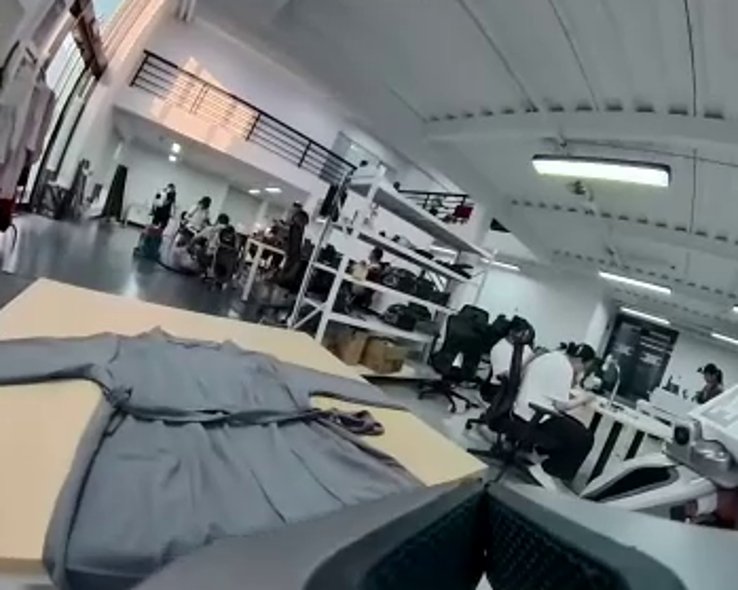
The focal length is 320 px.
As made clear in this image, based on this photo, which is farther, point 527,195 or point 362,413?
point 527,195

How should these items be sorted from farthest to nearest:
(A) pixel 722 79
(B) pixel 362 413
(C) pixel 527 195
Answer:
1. (C) pixel 527 195
2. (A) pixel 722 79
3. (B) pixel 362 413

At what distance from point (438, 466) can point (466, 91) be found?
297.7cm

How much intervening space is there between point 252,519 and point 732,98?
105.92 inches

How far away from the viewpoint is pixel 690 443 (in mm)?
156

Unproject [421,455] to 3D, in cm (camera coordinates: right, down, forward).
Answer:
(9.9, 34.8, 63.8)

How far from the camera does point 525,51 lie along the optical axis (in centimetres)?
174.4

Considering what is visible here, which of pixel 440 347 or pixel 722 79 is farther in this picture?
pixel 440 347

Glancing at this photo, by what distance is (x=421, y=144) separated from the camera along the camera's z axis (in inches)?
139.63

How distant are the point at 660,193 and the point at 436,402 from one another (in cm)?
324.2

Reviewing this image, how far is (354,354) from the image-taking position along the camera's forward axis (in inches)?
124.47

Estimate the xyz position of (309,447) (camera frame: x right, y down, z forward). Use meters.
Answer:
(-0.115, 0.263, 0.547)

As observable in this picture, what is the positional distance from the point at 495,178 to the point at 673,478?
4376 mm

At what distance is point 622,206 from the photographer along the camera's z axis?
9.207 feet

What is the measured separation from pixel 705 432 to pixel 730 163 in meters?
2.799

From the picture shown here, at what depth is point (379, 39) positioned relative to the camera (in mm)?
2359

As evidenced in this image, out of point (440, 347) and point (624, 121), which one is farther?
point (440, 347)

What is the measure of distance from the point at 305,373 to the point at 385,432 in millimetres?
316

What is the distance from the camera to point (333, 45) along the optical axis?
267.5 cm

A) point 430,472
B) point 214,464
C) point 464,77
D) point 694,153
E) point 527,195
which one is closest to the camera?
point 214,464

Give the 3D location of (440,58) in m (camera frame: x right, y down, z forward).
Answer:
(0.444, -1.917, 2.267)

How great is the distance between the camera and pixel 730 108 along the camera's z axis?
3.271ft

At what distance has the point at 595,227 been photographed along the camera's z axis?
3446 millimetres
